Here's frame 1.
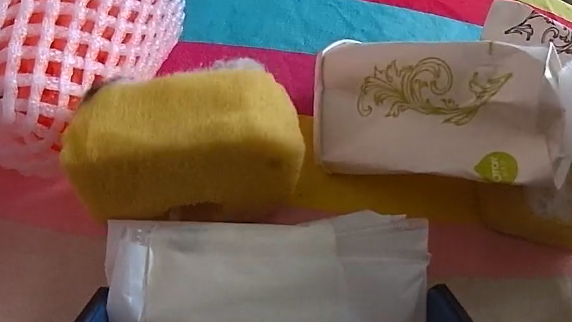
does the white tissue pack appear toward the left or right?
left
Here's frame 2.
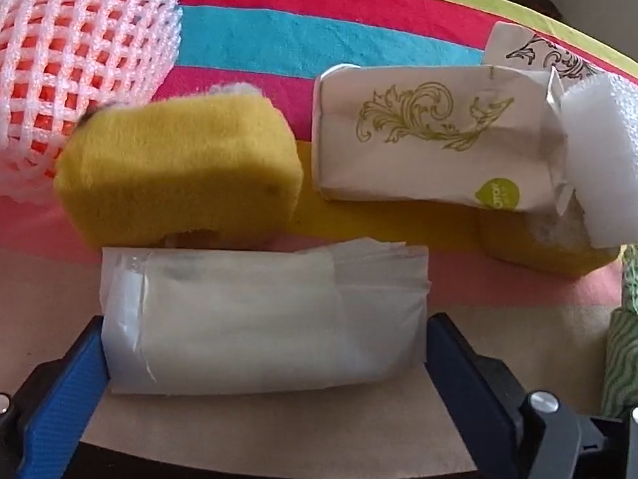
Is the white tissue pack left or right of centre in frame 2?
left
